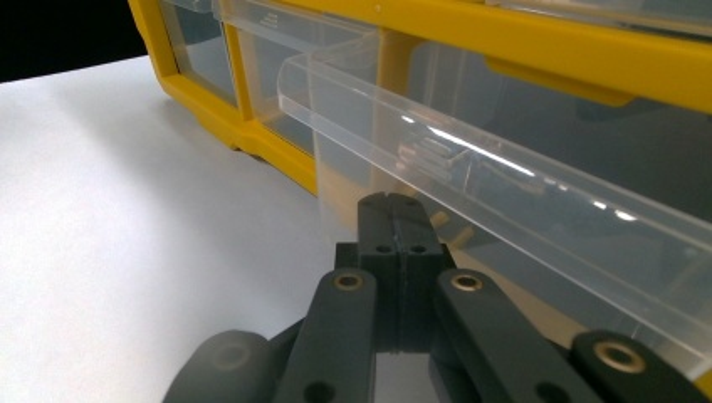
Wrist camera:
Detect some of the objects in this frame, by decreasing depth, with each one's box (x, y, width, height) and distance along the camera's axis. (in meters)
1. clear plastic drawer: [161, 0, 76, 106], 0.264 m
2. clear plastic drawer: [217, 0, 156, 154], 0.169 m

